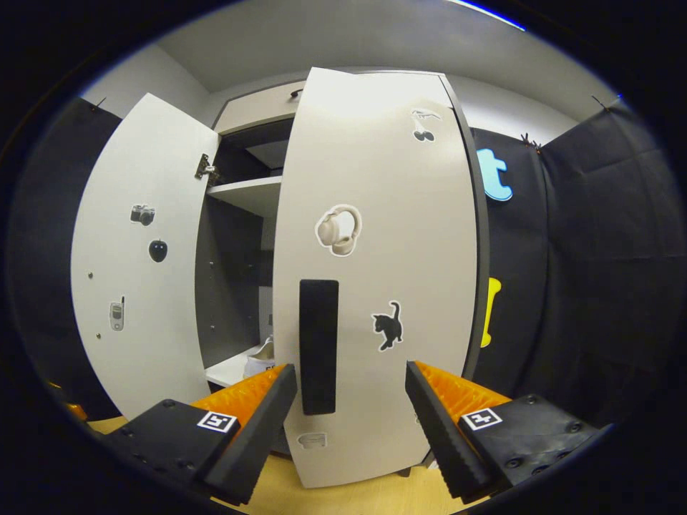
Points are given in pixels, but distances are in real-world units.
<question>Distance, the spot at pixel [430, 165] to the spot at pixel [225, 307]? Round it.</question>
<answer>Approximately 53 centimetres</answer>
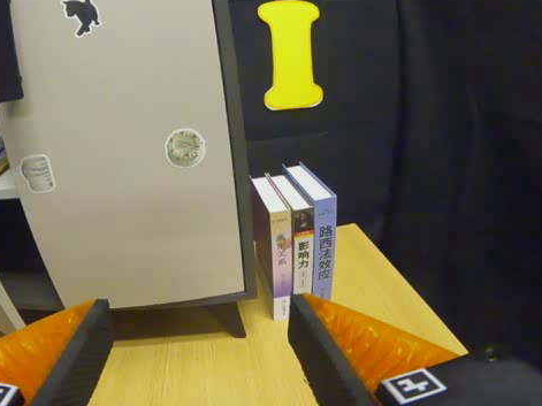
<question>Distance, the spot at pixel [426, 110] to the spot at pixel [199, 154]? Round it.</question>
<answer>Approximately 76 centimetres</answer>
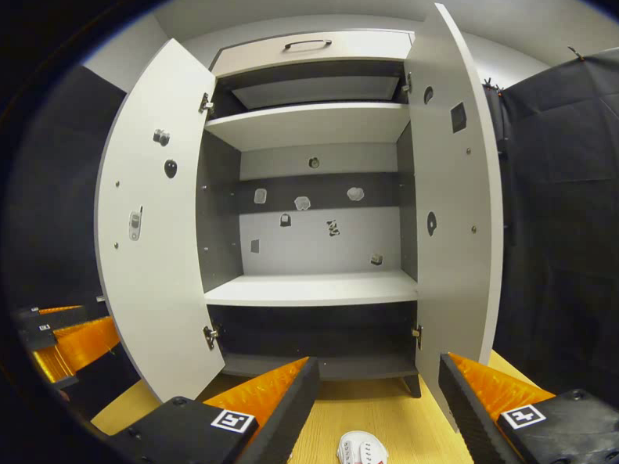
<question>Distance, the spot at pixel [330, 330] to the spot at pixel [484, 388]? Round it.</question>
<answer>Approximately 67 centimetres</answer>
